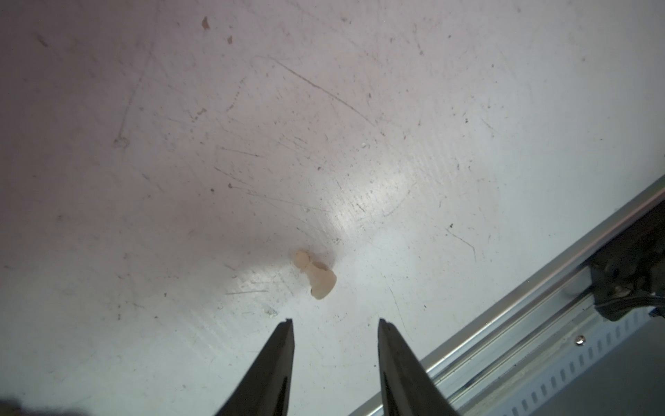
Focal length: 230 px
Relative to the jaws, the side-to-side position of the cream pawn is 0.9 centimeters left.
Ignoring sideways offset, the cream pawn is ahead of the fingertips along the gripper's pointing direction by 3.6 centimeters.
